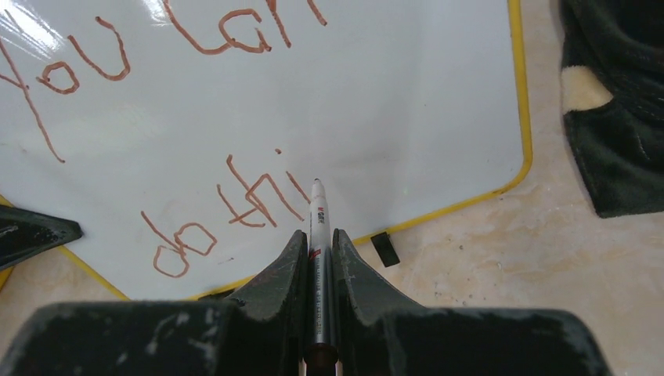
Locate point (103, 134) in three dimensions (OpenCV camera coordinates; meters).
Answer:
(-0.143, -0.035, 0.210)

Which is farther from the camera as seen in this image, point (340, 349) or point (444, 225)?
point (444, 225)

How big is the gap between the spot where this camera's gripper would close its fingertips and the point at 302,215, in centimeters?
10.8

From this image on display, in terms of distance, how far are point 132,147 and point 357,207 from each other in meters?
0.16

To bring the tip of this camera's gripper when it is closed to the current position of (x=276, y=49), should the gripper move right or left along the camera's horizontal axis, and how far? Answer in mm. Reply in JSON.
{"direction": "left", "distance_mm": 27}

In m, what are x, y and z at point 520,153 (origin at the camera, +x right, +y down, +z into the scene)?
(0.133, -0.026, 0.238)

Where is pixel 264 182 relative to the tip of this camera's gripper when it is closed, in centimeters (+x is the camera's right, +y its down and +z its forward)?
(-4.4, -2.6, 8.8)

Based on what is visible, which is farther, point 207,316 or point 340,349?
point 340,349

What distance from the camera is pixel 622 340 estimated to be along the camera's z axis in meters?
0.22

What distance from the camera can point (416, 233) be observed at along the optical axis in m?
0.28

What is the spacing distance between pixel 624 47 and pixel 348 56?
21.3 centimetres

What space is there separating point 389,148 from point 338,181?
0.138 feet

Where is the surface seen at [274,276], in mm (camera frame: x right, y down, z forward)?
(-16, 24, 93)

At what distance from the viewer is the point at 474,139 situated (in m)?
0.23

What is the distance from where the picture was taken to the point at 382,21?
0.607 feet

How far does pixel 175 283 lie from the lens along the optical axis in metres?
0.28

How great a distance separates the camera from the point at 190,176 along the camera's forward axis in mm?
231

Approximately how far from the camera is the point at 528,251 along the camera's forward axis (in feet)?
0.84

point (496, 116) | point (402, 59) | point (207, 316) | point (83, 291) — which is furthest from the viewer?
point (83, 291)

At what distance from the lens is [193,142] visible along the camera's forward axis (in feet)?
0.71

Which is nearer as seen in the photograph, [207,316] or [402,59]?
[207,316]

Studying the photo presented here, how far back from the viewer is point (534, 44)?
0.31 metres

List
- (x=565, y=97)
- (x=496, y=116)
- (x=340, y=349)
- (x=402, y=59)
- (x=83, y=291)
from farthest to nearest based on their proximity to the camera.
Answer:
(x=83, y=291), (x=565, y=97), (x=496, y=116), (x=402, y=59), (x=340, y=349)

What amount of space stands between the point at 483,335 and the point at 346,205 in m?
0.22

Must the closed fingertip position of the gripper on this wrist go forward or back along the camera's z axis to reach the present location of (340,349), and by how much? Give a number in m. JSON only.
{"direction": "back", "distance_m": 0.067}

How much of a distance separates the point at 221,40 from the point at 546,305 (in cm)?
27.6

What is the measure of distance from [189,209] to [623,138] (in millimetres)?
327
